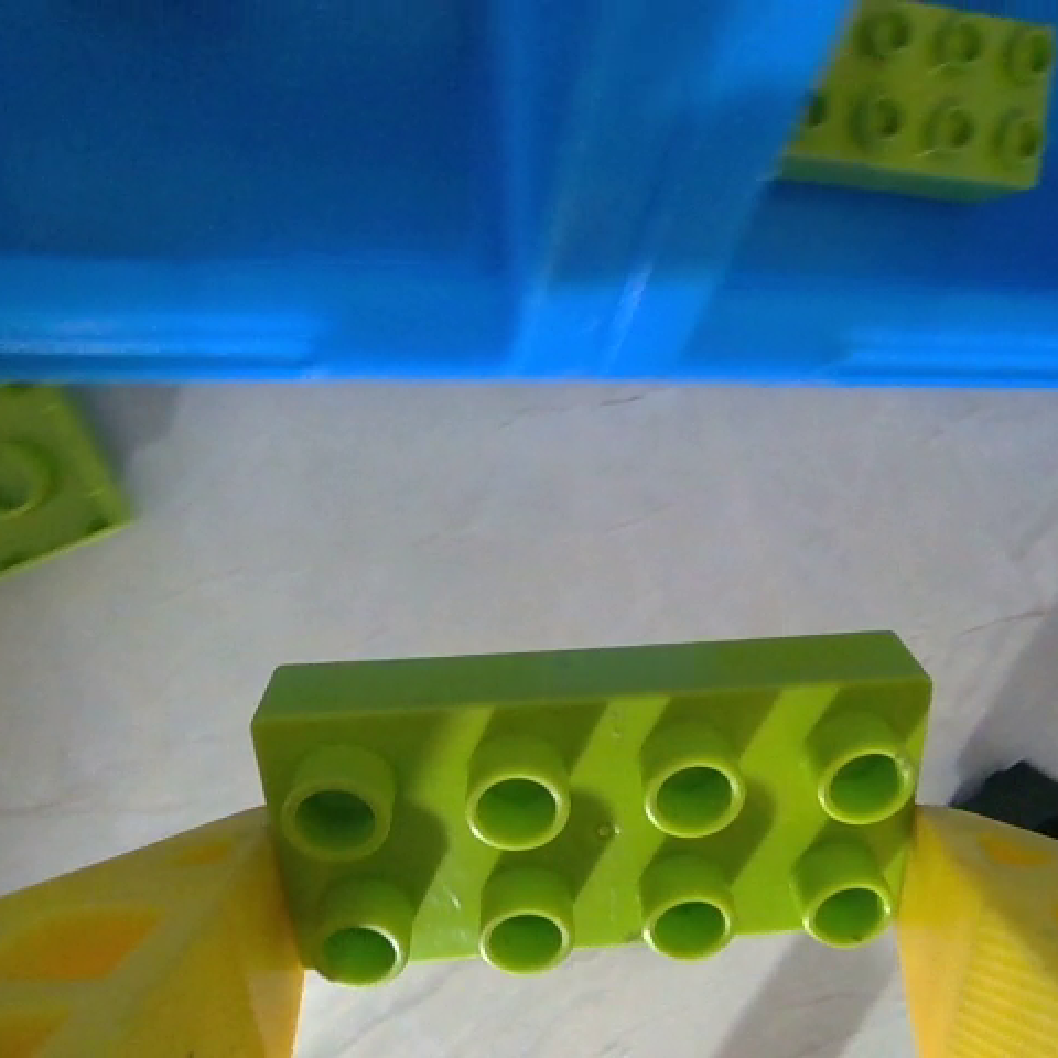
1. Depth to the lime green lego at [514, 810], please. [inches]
~3.3 inches
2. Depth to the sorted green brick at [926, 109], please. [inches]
~6.7 inches
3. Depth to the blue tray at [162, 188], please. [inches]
~6.2 inches
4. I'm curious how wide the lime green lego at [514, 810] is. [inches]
~1.2 inches
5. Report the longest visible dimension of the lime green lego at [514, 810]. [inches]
~2.4 inches
